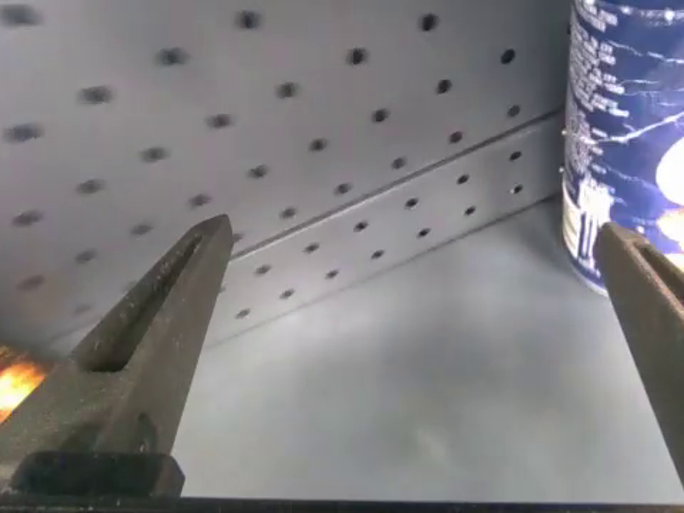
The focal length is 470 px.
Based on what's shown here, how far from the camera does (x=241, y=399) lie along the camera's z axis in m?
0.218

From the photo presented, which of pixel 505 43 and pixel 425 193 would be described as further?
pixel 425 193

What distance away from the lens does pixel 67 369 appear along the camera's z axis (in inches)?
3.19

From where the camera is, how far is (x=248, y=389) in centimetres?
22.0

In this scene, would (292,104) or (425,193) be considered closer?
(292,104)

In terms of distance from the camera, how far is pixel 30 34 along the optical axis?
0.403 ft

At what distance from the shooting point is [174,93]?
14.3 cm

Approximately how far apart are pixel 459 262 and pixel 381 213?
4.9 cm

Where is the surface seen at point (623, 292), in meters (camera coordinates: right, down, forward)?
(0.067, 0.009, 0.106)

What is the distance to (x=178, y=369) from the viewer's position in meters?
0.096

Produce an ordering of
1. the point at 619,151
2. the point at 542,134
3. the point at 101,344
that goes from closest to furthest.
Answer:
the point at 101,344 < the point at 619,151 < the point at 542,134

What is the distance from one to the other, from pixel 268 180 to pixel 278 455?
11.4 cm

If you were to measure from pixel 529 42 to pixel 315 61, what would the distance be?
0.076 meters

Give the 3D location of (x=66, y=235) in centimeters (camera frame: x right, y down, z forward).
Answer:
(-9.8, -0.7, 17.3)

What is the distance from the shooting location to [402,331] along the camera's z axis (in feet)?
0.696

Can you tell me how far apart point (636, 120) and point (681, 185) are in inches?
1.01

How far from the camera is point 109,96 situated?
0.139 meters

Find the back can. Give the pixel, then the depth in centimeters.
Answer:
(676, 128), 11.1 centimeters
